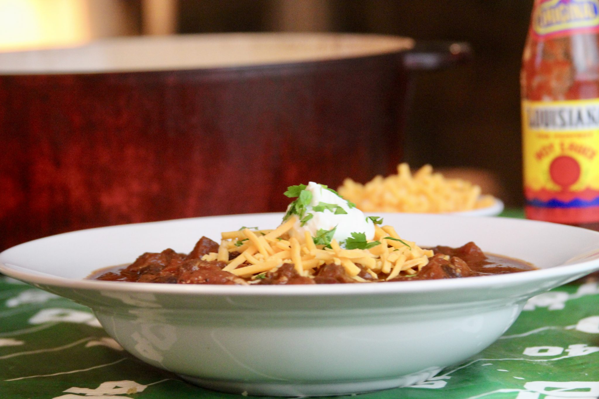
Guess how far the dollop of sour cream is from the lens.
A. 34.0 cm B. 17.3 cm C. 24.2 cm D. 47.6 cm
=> D
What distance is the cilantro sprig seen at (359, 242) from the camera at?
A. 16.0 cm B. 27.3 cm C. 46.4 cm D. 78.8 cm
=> C
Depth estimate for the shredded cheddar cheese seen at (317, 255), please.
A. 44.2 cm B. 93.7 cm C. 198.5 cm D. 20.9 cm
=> A
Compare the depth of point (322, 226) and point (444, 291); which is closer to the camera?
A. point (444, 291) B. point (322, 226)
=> A
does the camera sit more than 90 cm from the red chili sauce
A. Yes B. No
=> B
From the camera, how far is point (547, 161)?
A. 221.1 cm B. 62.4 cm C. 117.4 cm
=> B
